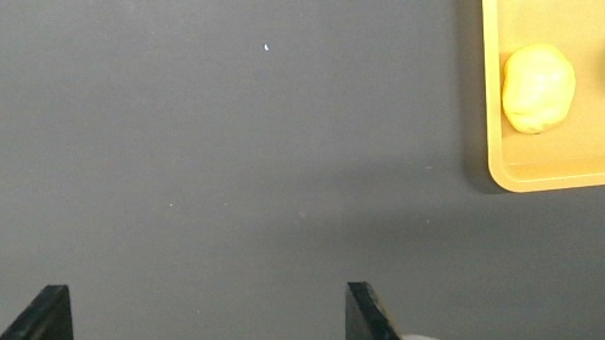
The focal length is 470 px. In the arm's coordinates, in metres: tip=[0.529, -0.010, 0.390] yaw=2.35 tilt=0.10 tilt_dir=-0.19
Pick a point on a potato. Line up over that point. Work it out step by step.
Potato: at (538, 88)
Where the gripper would land: (258, 141)
Gap right in the picture ≈ 0.284 m
Gap up in the picture ≈ 0.060 m
Picture right, in the arm's axes = (cos(yaw), sin(yaw)) = (cos(2.35), sin(2.35)) = (-0.703, 0.711)
Picture up, in the arm's axes = (-sin(yaw), cos(yaw)) = (-0.711, -0.703)
Move = gap right * picture right + gap up * picture up = 0.284 * (-0.703, 0.711) + 0.060 * (-0.711, -0.703) = (-0.242, 0.160) m
Target = tip + move = (0.529, -0.010) + (-0.242, 0.160) = (0.287, 0.150) m
Distance to move = sqrt((-0.242)^2 + 0.160^2) = 0.290 m
Already lined up (within 0.02 m)? 0.290 >= 0.02, so no
